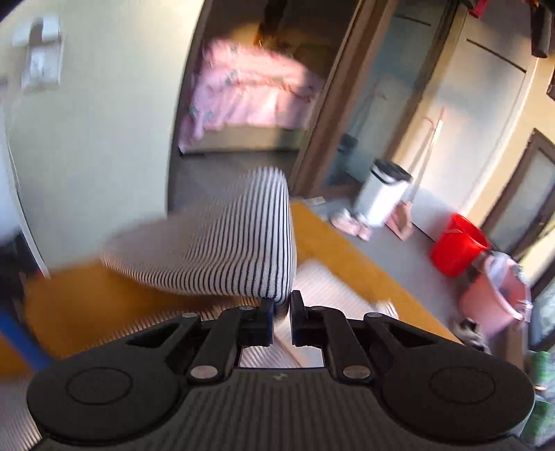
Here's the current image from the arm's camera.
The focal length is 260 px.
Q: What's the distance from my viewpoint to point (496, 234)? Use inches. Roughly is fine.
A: 52 inches.
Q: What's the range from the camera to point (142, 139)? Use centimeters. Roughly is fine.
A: 54 centimeters.
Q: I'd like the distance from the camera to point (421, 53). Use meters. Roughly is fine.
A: 1.28 meters.
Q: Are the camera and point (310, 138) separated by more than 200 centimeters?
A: No.
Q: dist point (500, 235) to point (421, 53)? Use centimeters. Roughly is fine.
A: 138 centimeters.
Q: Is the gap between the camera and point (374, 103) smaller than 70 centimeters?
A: No.
